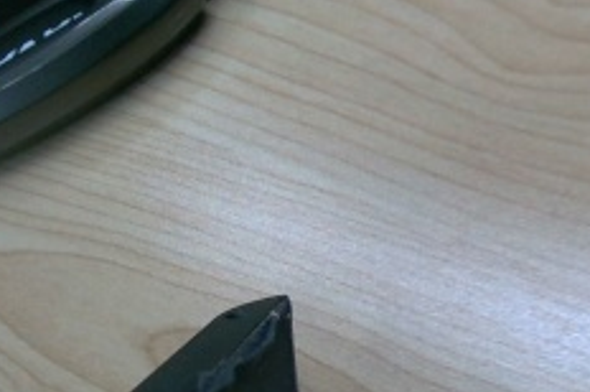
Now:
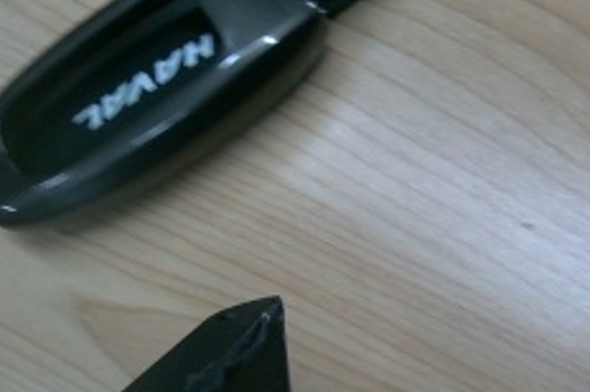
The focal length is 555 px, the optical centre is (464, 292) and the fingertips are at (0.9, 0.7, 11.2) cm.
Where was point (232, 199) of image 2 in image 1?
[115, 146]
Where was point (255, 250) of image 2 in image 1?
[134, 187]
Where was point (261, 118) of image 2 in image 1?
[144, 75]
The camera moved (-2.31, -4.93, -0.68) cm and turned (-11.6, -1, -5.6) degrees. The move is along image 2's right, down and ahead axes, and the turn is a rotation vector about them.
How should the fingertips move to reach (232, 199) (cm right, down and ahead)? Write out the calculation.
Same point in image 1: (115, 146)
Lens distortion: small
Corrected for the turn = (115, 146) rotated by (11.6, 1, 5.6) degrees = (122, -17)
Parallax in y = -17 - 199 = -216 px
Pixels from centre = -17 - 292 = -309 px
Depth = (focal length · move down - pixels from centre · move ahead) / parallax = (555 · (-4.93) - (-309) · (-0.68)) / (-216) = (-2736.15 - 210.12) / (-216) = -2946.27 / (-216) = 13.6 cm
Right of the camera = (x - centre x) · depth / focal length = (232 - 464) · 13.6 / 555 = -5.7 cm
Down from the camera = (y - centre y) · depth / focal length = (199 - 292) · 13.6 / 555 = -2.3 cm
From the fingertips = (right, down, depth) - fingertips = (-5.7, -2.3, 13.6) - (0.9, 0.7, 11.2) = (-6.6, -3.0, 2.4) cm
Between the fingers? no
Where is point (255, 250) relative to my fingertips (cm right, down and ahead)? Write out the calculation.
Same point in image 1: (134, 187)
Lens distortion: small
Corrected for the turn = (134, 187) rotated by (11.6, 1, 5.6) degrees = (143, 32)
Parallax in y = 32 - 250 = -218 px
Pixels from centre = 32 - 292 = -260 px
Depth = (focal length · move down - pixels from centre · move ahead) / parallax = (555 · (-4.93) - (-260) · (-0.68)) / (-218) = (-2736.15 - 176.8) / (-218) = -2912.95 / (-218) = 13.4 cm
Right of the camera = (x - centre x) · depth / focal length = (255 - 464) · 13.4 / 555 = -5.0 cm
Down from the camera = (y - centre y) · depth / focal length = (250 - 292) · 13.4 / 555 = -1.0 cm
From the fingertips = (right, down, depth) - fingertips = (-5.0, -1.0, 13.4) - (0.9, 0.7, 11.2) = (-5.9, -1.7, 2.2) cm
Between the fingers? no
